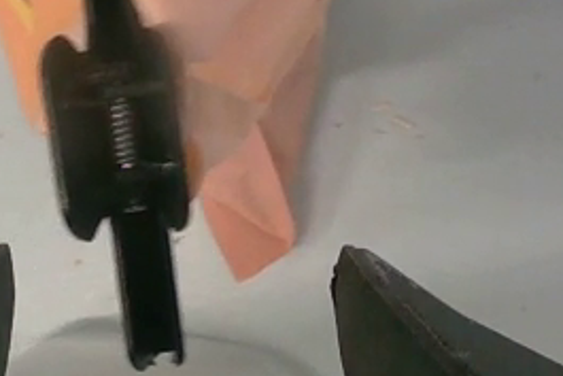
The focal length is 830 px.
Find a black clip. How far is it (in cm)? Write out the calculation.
Location: (111, 94)
Opposite edges: (50, 132), (177, 117)
Span in the image = √((177 − 50)² + (132 − 117)²) = 128 px
Actual span ≈ 2.4 cm
Depth = focal length × actual span ÷ span in the image = 830 × 2.4 ÷ 128 = 15.6 cm
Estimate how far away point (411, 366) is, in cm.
10.0
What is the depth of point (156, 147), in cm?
15.6
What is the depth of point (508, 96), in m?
0.289
